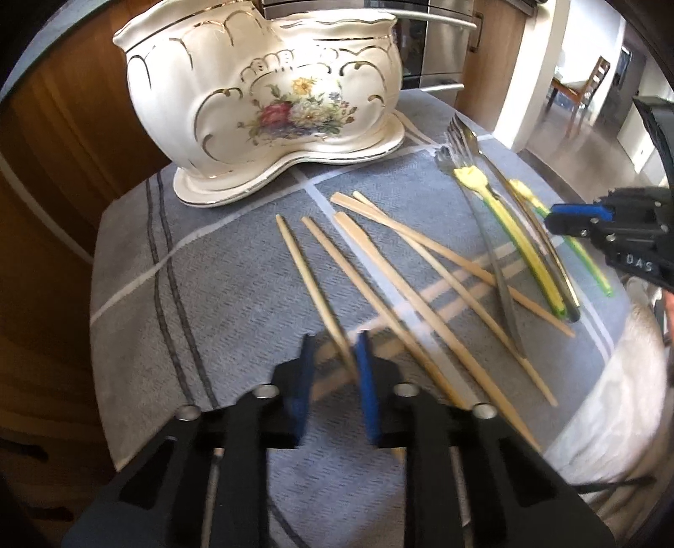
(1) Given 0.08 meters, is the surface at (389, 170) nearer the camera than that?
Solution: nope
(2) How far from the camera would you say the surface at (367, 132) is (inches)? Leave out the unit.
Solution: 6.0
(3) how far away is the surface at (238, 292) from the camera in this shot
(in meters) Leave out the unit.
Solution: 0.143
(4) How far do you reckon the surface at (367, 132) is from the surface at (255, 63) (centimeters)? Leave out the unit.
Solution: 8.7
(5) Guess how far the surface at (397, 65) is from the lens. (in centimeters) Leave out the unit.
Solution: 11.7
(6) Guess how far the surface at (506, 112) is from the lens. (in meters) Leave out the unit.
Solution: 0.794
